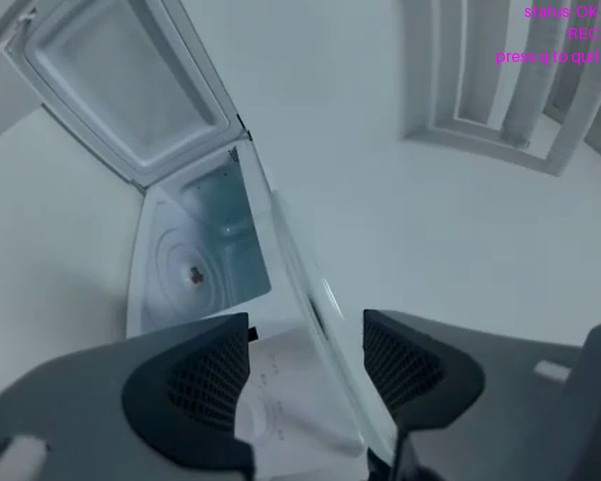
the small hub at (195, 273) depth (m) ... 0.380
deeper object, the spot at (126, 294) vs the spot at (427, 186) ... spot at (427, 186)
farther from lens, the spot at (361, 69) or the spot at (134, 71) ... spot at (361, 69)
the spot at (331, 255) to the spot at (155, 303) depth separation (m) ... 0.346
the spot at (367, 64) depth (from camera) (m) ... 0.490
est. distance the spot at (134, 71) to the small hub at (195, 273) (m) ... 0.343
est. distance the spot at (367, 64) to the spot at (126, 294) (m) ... 0.794
